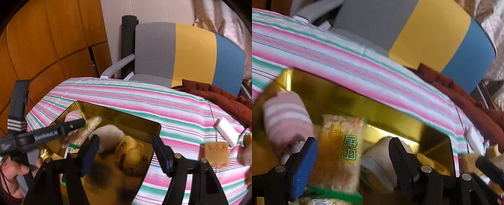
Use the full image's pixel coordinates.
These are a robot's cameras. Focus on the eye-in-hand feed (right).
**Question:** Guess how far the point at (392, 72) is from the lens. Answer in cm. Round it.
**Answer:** That's 35 centimetres.

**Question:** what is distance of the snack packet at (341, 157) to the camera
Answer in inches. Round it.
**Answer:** It's about 6 inches away.

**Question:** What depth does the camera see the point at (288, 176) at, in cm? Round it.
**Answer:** 6 centimetres, roughly.

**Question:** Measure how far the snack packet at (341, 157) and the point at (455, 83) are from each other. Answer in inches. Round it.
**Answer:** About 23 inches.

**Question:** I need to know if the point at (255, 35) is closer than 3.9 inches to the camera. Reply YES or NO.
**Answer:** NO

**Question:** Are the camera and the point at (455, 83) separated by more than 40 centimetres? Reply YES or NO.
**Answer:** YES

